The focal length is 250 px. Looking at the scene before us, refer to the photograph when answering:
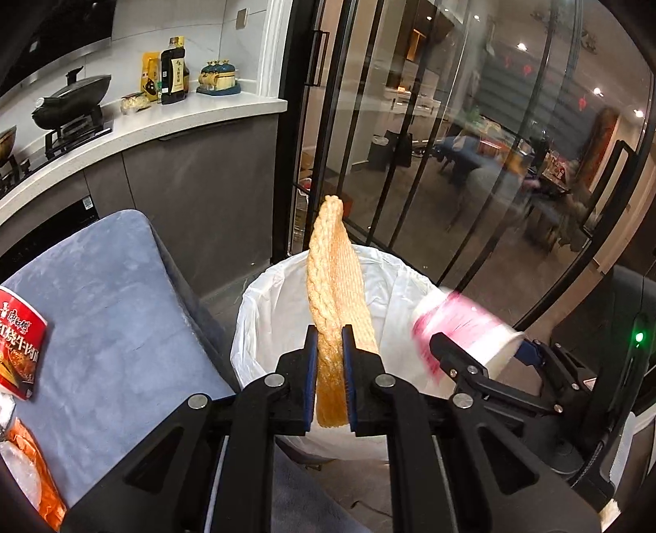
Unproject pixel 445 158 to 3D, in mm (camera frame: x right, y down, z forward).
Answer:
(261, -242, 484)

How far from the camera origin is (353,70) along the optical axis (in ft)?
1.735

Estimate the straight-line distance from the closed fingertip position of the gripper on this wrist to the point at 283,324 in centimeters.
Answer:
21.2

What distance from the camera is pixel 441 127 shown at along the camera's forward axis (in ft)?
1.484

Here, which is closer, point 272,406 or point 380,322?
point 272,406

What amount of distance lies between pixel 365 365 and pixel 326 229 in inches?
3.02

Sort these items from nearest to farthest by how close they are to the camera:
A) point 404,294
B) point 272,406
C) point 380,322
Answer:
point 272,406
point 404,294
point 380,322

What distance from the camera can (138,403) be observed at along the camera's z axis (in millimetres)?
148

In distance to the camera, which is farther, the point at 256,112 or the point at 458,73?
the point at 256,112

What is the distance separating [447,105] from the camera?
41.7 cm

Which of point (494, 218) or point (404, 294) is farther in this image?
point (494, 218)

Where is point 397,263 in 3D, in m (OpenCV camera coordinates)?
(0.091, -0.004, 0.331)

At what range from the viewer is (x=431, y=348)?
0.518 ft

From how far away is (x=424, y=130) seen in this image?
1.597ft

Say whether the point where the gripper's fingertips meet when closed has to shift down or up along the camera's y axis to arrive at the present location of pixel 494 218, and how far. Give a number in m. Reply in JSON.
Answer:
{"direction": "up", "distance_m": 0.140}

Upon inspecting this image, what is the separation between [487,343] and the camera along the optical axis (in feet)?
0.454

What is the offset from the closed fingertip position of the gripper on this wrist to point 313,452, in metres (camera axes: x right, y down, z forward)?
(-0.012, 0.116, 0.033)

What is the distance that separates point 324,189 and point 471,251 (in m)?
0.507

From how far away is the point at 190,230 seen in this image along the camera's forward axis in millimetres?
750

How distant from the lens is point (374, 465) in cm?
67.7

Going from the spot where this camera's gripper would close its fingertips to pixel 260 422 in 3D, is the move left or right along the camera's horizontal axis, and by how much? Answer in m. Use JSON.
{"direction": "left", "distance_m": 0.018}

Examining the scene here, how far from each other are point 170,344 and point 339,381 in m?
0.178

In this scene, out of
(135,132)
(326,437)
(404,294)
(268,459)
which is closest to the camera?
(268,459)

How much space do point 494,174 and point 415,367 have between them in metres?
0.414

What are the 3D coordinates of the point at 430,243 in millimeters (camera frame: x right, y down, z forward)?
(265, -59, 619)

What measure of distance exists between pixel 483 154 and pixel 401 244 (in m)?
0.348

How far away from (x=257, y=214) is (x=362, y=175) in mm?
460
